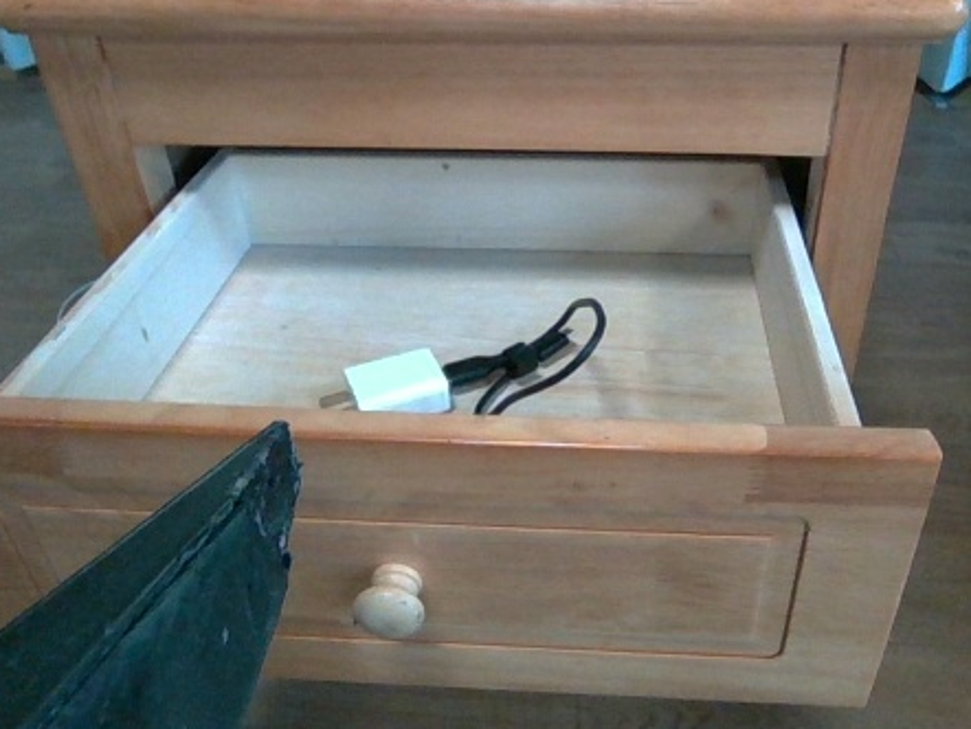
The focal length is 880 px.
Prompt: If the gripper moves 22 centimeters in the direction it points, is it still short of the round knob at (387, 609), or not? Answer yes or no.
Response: No

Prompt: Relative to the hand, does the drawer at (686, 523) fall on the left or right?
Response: Looks like right.

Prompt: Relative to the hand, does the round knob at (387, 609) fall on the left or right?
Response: Left, that's it.

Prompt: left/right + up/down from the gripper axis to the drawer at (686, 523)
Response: The in-plane displacement from the gripper axis to the drawer at (686, 523) amounts to 3.2 centimeters to the right and 16.4 centimeters down.

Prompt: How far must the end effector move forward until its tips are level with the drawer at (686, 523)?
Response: The drawer at (686, 523): 13.7 centimeters.

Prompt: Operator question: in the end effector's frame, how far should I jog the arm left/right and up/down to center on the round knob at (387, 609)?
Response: Shift 7.2 centimeters to the left and 19.4 centimeters down.

